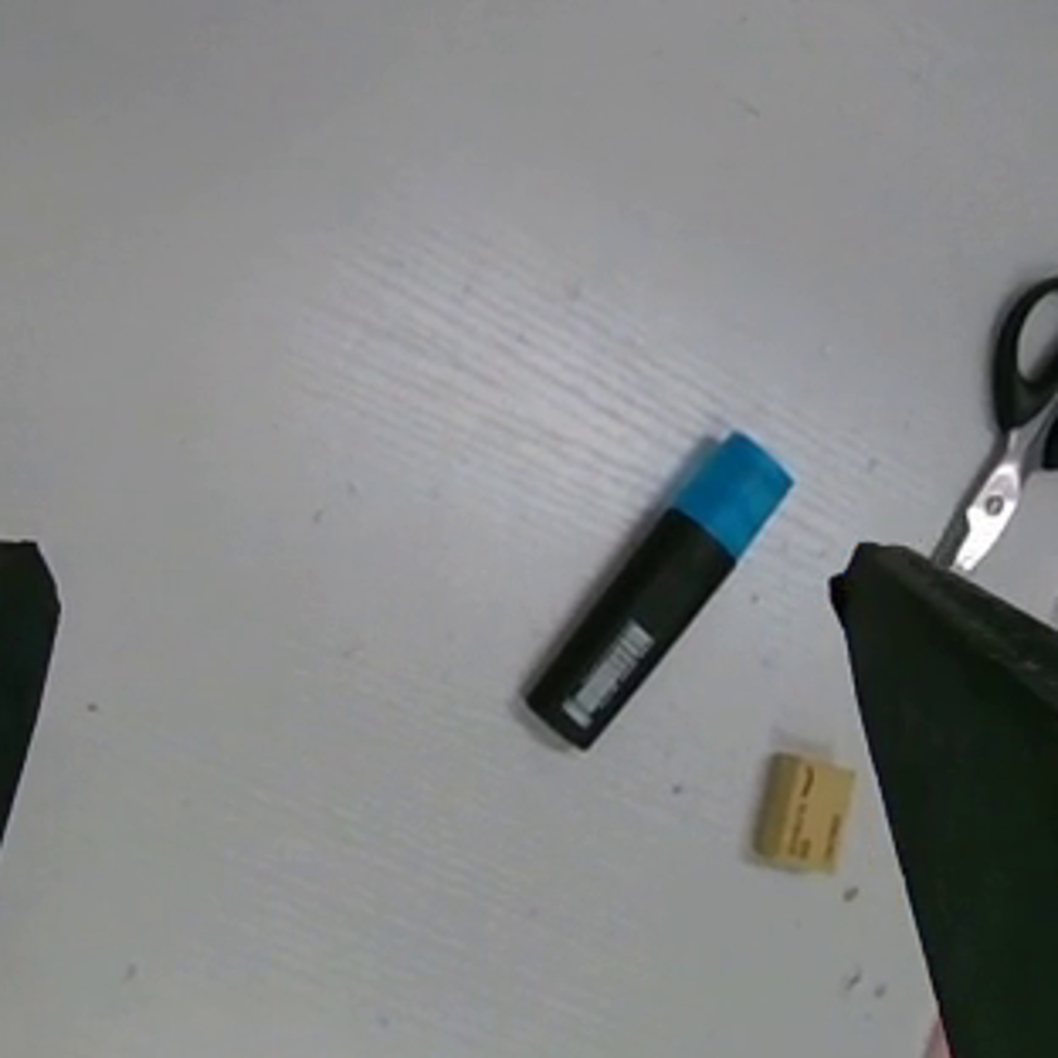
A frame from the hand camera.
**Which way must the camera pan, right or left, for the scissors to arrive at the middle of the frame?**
right

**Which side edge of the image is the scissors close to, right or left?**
right

